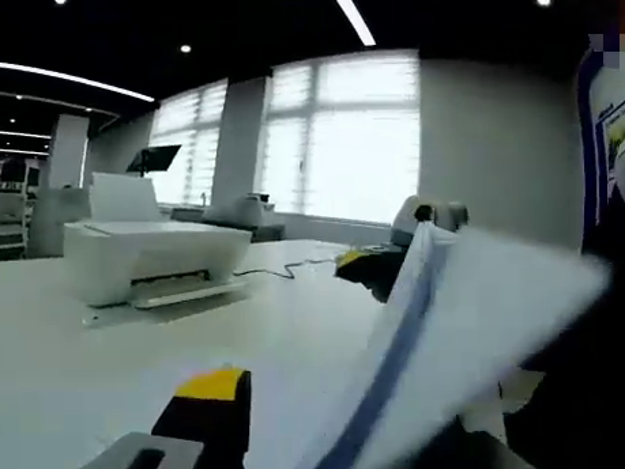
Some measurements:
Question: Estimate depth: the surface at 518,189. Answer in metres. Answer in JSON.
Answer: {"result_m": 2.02}

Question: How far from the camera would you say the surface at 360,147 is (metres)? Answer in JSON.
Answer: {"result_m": 2.66}

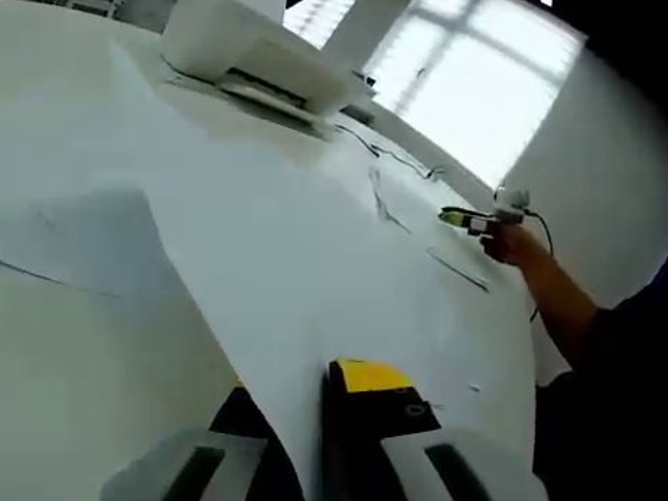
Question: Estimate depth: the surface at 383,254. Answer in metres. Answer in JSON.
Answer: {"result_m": 0.29}

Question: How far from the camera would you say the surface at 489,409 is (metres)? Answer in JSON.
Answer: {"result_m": 0.18}

